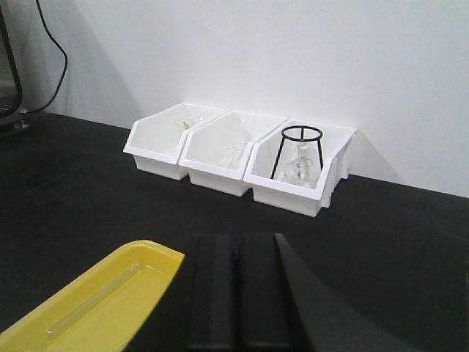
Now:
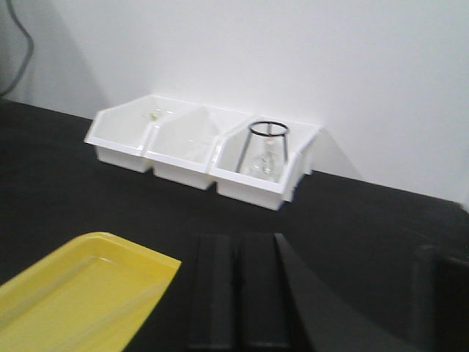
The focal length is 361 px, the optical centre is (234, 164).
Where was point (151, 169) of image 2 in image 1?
[187, 176]
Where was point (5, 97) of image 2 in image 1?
[45, 109]
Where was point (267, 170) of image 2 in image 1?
[303, 176]
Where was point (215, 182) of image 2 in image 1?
[250, 189]
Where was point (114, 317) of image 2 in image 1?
hidden
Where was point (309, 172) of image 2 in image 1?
[346, 177]
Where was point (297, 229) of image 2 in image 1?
[335, 235]
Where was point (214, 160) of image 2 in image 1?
[248, 166]
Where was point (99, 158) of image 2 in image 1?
[137, 167]
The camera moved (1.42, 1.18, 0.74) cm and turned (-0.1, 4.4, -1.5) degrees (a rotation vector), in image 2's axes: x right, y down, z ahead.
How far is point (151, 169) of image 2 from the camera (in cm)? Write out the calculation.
Match in image 1: (187, 176)
Lens distortion: small
Without the rotation = (187, 176) rotated by (0.1, -4.4, 1.5) degrees = (158, 174)
Shift in x = 158 - 151 = 7 px, too small to triangulate
Depth ≈ 82.3 cm
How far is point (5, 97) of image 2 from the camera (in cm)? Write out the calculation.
Match in image 1: (45, 109)
Lens distortion: small
Without the rotation = (45, 109) rotated by (0.1, -4.4, 1.5) degrees = (10, 100)
Shift in x = 10 - 5 = 5 px, too small to triangulate
Depth ≈ 128.5 cm
